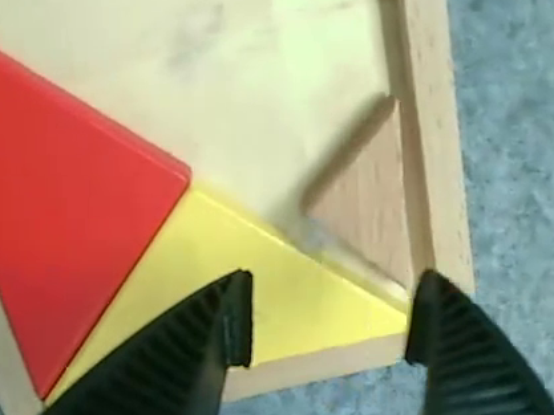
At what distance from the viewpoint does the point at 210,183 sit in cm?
14.1

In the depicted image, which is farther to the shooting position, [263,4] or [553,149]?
[553,149]

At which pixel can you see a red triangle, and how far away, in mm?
(53, 203), 134 mm

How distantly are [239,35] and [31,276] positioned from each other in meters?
0.072

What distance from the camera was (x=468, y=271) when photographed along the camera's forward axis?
5.85 inches

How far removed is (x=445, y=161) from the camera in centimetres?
13.9

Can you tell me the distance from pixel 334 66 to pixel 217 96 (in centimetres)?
2.7

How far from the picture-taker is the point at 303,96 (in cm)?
13.7

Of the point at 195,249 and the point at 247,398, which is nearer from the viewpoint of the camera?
the point at 195,249

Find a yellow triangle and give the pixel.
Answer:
[280, 308]

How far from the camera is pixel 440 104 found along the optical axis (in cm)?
13.5

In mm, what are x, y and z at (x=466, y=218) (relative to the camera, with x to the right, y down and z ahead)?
(46, 3, 143)

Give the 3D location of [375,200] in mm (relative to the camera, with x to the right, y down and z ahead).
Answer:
(24, -2, 143)

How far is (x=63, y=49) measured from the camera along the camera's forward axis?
0.421ft

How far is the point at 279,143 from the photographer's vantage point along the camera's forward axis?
140mm

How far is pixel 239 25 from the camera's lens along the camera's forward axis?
13.0 centimetres

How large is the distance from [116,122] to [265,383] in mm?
74

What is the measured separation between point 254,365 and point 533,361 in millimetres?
80
